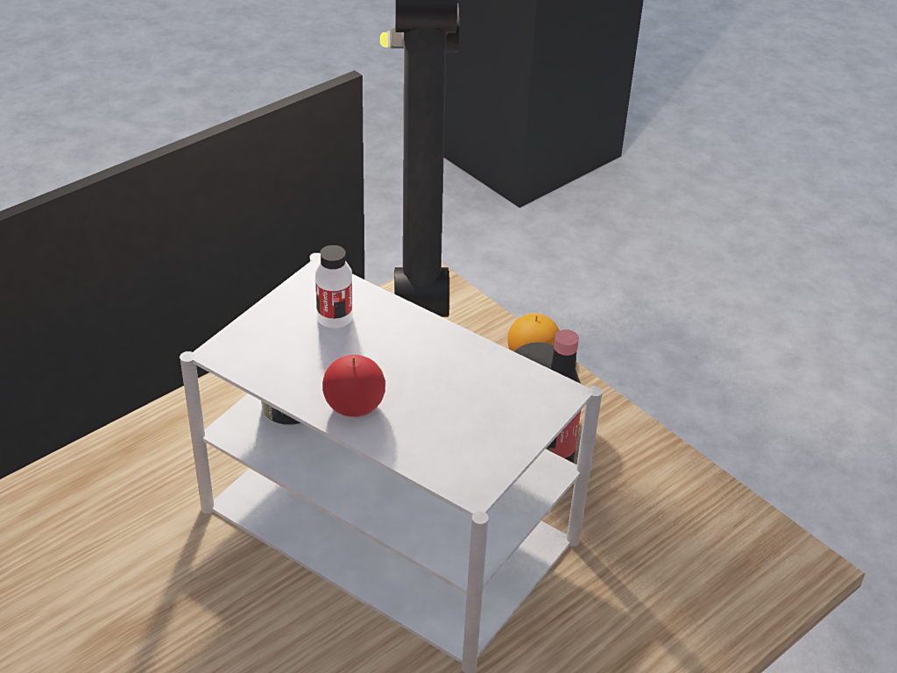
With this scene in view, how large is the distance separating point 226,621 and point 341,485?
0.217 m

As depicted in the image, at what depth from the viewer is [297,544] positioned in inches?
65.60

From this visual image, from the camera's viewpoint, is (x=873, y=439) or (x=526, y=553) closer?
(x=526, y=553)

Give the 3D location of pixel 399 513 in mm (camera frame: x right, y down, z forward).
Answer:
(-58, 208, 1539)

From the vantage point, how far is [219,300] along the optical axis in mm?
2137

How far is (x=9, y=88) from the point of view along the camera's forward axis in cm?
364.1

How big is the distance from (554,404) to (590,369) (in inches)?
53.91

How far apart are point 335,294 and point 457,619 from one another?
42.0cm

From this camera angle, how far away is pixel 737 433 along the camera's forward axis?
107.06 inches

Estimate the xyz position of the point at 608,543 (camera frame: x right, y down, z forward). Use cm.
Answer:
(20.7, 26.8, 169.2)

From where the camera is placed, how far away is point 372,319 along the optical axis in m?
1.598

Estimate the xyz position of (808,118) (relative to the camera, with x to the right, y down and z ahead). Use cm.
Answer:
(100.7, -60.9, 366.1)

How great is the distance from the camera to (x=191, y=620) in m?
1.581

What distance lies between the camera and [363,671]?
5.035 feet

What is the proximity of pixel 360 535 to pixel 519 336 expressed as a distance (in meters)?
0.402

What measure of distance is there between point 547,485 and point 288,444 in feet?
1.060

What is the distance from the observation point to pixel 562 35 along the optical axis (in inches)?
119.73

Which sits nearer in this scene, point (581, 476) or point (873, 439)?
point (581, 476)

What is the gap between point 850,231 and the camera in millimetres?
3265

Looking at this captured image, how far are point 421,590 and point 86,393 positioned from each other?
2.360 feet

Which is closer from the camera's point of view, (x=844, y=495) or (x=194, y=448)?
(x=194, y=448)
